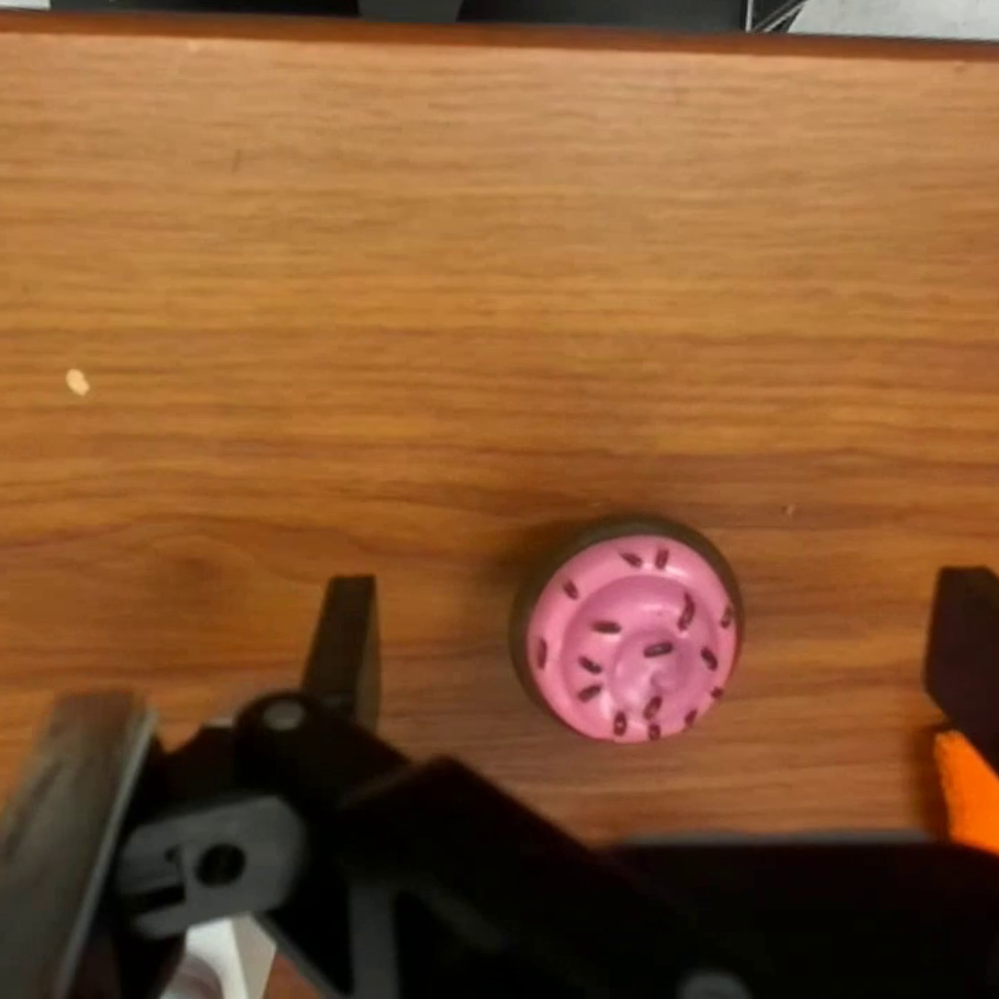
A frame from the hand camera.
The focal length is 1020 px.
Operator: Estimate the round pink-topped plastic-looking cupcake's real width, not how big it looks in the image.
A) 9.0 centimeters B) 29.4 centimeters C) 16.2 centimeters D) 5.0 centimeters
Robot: D
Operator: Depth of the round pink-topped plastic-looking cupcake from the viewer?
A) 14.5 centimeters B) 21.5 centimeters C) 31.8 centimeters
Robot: B
